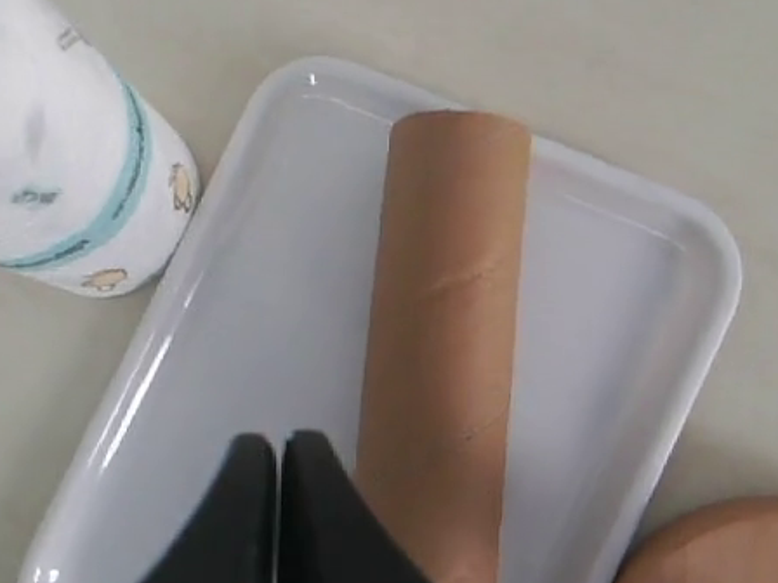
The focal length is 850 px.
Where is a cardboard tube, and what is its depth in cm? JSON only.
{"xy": [435, 412], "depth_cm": 28.2}
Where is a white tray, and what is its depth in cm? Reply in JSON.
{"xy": [249, 339], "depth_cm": 34.8}
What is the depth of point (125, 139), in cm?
28.6
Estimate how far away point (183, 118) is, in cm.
37.2
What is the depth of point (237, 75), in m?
0.369
